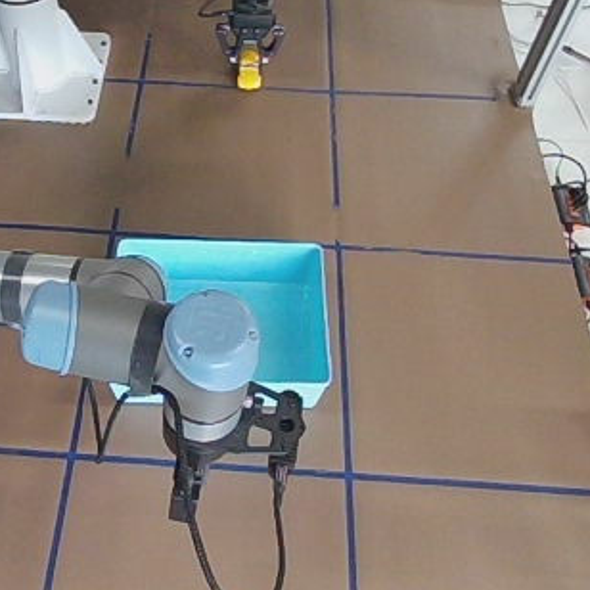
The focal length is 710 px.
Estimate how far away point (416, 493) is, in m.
0.993
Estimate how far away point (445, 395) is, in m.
1.080
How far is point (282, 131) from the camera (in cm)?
139.7
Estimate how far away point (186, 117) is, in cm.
142.3
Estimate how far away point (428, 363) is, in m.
1.113
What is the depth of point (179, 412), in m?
0.619
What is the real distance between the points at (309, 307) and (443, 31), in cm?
80.9
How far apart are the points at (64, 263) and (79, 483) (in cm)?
42.7
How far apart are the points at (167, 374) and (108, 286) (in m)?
0.100
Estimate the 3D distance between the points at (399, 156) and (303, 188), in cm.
20.8
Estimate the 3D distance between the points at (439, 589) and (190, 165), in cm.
81.3
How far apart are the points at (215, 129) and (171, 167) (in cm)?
13.3
